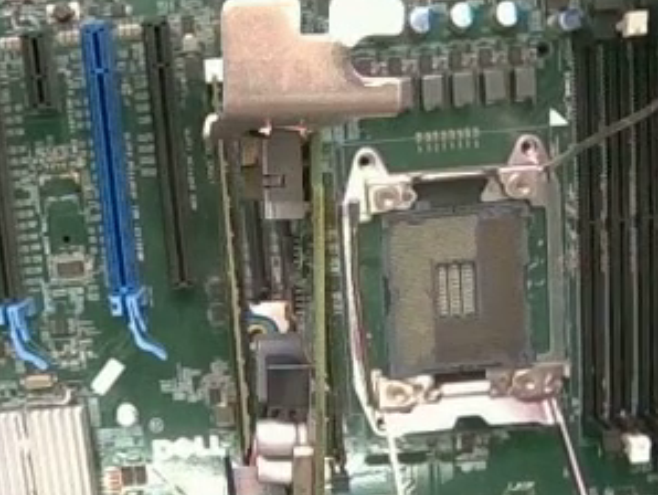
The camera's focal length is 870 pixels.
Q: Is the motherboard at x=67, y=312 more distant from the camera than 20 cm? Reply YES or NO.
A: YES
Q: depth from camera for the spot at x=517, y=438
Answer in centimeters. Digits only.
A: 32.4
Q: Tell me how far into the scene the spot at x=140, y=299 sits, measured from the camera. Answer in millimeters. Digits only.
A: 295
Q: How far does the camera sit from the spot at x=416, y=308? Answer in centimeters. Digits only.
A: 31.1
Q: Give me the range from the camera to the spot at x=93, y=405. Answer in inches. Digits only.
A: 12.0
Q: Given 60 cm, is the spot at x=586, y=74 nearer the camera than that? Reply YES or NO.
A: YES
